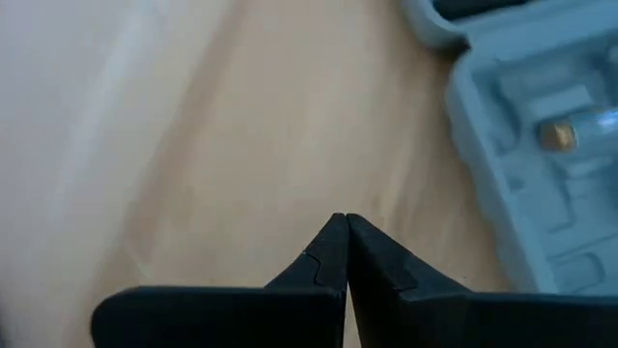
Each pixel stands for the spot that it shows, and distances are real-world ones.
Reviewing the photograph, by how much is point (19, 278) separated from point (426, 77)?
19.9 cm

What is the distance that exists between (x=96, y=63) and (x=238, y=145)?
0.08 m

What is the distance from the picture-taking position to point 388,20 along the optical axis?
156mm

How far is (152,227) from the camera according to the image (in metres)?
0.13

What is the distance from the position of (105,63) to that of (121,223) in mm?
75

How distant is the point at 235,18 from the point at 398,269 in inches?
5.49

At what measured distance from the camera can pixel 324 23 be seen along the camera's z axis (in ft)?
0.50

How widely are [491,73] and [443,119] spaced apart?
1.06 inches

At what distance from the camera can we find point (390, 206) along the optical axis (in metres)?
0.14

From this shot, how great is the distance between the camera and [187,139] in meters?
0.14

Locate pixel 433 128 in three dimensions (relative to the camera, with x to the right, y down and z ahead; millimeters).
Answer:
(58, -23, 148)

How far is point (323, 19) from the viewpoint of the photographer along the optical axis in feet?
0.50

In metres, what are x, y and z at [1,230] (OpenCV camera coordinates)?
(-0.130, 0.022, 0.130)

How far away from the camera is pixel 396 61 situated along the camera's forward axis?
0.15 meters

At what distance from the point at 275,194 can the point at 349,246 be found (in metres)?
0.06

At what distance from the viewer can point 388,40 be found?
6.06 inches

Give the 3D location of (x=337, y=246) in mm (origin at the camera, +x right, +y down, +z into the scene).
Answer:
(6, 18, 79)

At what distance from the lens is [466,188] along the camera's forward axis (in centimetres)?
14.4
